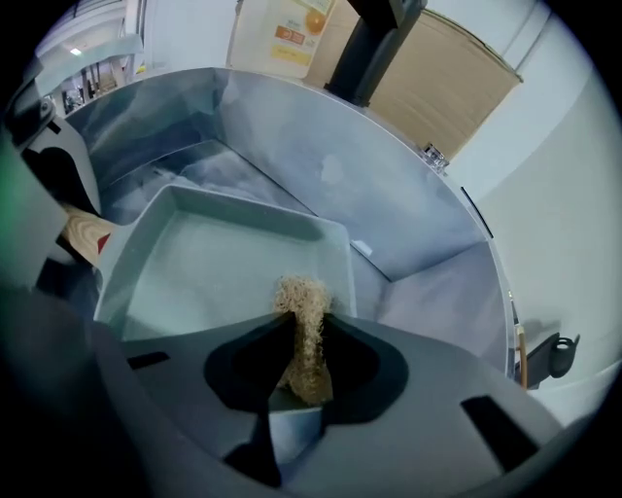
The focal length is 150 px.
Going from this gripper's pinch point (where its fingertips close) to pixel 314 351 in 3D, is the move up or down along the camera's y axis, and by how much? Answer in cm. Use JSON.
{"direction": "down", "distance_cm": 2.3}

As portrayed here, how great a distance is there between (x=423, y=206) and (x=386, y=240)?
56 millimetres

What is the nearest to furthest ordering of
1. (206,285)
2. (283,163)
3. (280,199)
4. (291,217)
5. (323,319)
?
(323,319)
(206,285)
(291,217)
(283,163)
(280,199)

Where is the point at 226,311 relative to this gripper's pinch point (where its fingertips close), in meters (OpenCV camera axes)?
(-0.066, 0.005, 0.003)

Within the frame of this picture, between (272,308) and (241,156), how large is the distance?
9.44 inches

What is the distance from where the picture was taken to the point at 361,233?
0.173 m

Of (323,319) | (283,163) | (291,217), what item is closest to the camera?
(323,319)

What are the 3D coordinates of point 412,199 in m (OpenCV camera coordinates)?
(0.089, -0.039, 0.113)

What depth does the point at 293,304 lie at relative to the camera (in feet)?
0.356

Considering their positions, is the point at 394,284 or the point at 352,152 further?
the point at 394,284

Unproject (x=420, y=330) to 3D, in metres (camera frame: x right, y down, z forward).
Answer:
(0.091, 0.072, 0.097)

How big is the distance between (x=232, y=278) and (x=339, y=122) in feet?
0.563

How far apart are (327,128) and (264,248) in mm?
134

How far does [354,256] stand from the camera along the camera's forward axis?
191 mm

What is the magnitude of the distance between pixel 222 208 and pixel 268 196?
0.235ft

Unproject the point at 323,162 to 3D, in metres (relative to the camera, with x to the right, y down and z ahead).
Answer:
(0.012, -0.086, 0.144)

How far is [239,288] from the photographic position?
0.123 meters

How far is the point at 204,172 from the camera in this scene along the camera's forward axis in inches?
6.92

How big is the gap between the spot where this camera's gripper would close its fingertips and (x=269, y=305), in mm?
36

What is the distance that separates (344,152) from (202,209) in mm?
158

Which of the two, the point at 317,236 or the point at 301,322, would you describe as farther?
the point at 317,236

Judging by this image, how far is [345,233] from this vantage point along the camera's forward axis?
154 millimetres

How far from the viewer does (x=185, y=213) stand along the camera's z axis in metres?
0.134

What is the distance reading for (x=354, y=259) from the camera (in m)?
0.189

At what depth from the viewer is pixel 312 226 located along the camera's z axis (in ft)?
0.516

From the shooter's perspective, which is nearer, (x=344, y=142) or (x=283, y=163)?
(x=344, y=142)

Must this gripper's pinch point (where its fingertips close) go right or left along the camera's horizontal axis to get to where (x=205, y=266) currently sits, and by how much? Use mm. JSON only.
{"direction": "left", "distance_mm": 94}
